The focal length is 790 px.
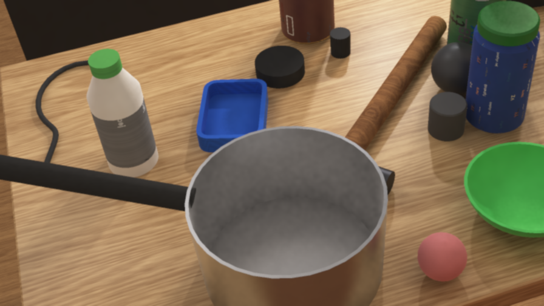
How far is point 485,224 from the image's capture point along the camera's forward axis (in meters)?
0.743

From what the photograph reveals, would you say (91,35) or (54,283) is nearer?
(54,283)

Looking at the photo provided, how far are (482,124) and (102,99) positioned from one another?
0.385m

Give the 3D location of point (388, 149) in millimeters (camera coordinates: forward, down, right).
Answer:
(825, -4, 121)

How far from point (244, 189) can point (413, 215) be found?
16.4 cm

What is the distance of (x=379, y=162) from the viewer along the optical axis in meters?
0.812

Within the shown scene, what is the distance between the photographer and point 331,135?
2.330 ft

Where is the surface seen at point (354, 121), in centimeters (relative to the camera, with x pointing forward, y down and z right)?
(85.9, -3.5, 8.9)

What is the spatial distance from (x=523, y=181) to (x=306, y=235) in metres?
0.220

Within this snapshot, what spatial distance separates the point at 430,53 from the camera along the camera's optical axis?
930mm

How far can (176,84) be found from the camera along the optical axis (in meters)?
0.929

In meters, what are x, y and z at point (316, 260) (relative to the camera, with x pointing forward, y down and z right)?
(0.725, 0.099, 0.040)

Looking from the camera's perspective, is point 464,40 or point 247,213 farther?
point 464,40

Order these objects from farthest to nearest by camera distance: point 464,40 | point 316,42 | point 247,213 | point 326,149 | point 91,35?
1. point 91,35
2. point 316,42
3. point 464,40
4. point 247,213
5. point 326,149

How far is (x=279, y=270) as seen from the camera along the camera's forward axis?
721 millimetres

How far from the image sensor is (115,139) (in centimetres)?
78.7

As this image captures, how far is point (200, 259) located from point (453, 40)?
0.410m

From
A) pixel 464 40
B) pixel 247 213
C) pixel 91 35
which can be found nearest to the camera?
pixel 247 213

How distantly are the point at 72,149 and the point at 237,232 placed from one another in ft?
0.751

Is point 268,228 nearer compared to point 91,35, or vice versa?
point 268,228

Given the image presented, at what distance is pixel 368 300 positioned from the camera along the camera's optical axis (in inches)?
26.91

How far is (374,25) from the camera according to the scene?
97.7 centimetres

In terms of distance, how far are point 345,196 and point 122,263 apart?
220 millimetres
